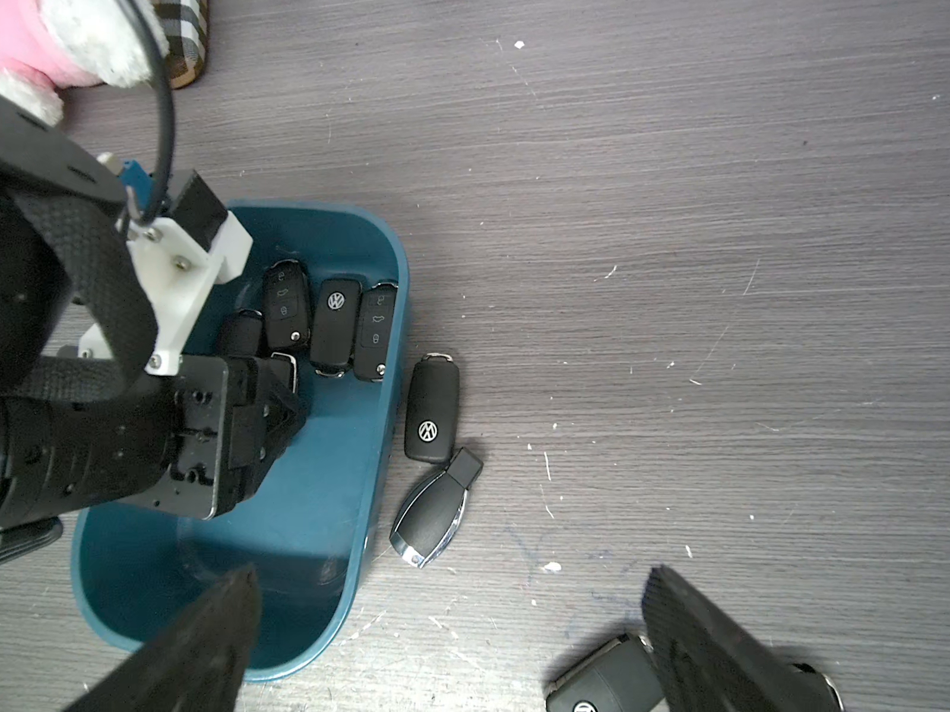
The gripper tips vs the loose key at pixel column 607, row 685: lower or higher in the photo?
higher
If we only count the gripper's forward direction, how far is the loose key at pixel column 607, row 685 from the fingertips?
roughly 58 millimetres
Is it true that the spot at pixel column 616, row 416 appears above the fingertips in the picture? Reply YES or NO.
YES
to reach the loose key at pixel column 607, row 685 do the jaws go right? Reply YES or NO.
YES
